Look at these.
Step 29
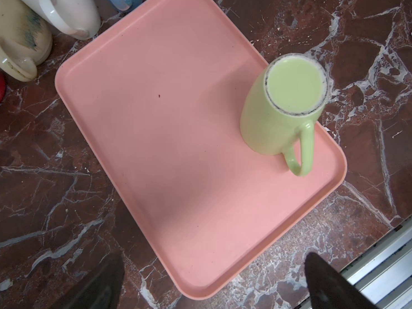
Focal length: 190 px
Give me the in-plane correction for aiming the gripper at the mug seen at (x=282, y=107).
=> right 0.060 m, up 0.051 m
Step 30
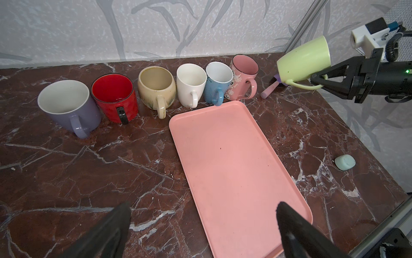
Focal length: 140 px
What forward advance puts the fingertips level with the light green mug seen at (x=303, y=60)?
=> 0.310 m
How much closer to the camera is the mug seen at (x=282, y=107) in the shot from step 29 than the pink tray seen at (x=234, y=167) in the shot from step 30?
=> 0.229 m
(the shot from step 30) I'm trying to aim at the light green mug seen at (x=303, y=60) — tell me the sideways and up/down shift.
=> right 0.238 m, up 0.069 m
